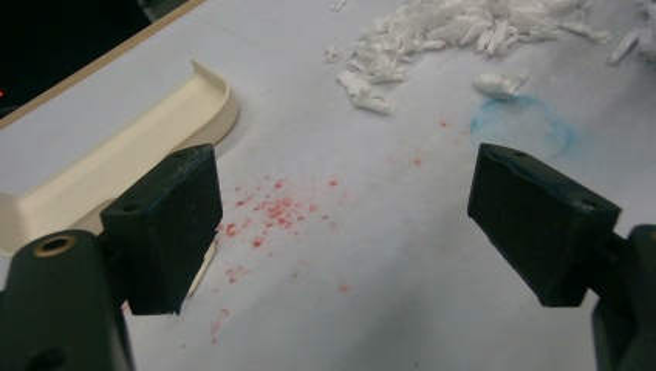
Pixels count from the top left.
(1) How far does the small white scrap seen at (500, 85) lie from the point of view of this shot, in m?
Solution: 0.181
